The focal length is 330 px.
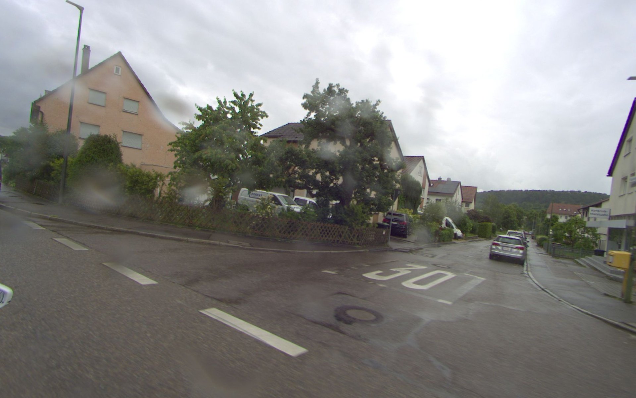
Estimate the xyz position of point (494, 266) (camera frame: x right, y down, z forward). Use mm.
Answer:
(8321, 2665, 15578)

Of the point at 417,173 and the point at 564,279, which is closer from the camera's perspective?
the point at 564,279

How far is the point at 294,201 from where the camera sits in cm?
2593

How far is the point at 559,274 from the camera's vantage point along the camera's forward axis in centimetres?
1507

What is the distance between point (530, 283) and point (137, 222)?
14.5 m

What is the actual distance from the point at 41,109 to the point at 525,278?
30.9 m

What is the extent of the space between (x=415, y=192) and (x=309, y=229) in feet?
75.2

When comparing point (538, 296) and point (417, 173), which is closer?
point (538, 296)

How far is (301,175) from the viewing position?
1523 centimetres

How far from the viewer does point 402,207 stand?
33.6 m

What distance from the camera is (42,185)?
16251 mm

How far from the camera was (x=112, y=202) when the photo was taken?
41.8 ft

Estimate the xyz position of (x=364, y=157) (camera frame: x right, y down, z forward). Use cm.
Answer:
(211, -226, 1518)

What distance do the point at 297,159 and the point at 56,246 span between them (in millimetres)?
9114

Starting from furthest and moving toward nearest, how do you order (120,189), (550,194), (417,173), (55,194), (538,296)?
1. (417,173)
2. (550,194)
3. (55,194)
4. (120,189)
5. (538,296)

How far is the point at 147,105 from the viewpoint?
27.3 m

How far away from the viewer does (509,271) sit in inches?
573

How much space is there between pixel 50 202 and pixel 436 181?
61.3 meters

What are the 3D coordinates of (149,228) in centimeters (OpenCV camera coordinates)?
(-577, 65, 1112)

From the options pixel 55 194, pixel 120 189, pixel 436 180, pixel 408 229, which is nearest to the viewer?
pixel 120 189

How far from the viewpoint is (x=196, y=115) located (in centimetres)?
1752

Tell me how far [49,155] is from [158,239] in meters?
11.6

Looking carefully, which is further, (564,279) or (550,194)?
(550,194)
